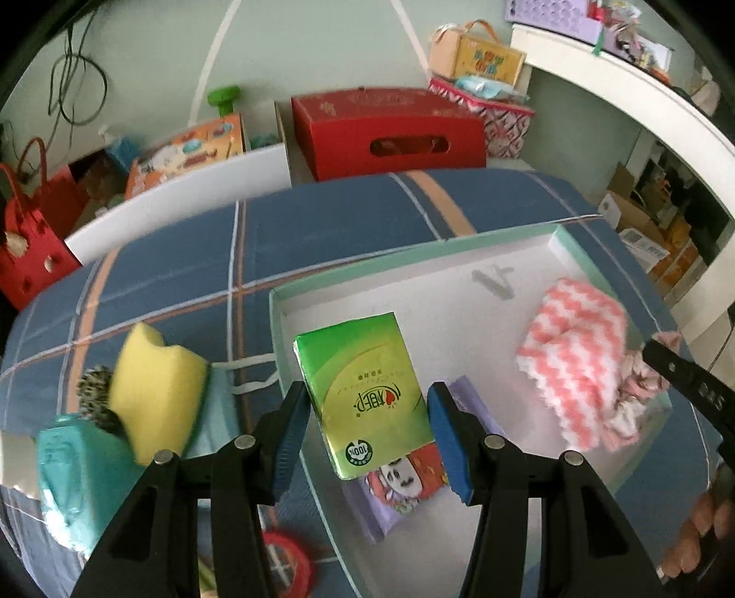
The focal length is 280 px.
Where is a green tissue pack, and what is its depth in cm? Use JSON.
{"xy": [368, 396], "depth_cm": 11.0}
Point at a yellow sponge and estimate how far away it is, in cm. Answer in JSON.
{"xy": [156, 391], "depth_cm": 12.0}
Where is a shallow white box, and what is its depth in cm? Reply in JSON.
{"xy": [414, 272], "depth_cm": 22.5}
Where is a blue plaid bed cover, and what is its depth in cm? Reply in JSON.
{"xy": [161, 258], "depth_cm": 25.3}
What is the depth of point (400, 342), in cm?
12.3
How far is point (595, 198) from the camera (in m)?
1.069
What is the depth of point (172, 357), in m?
0.126
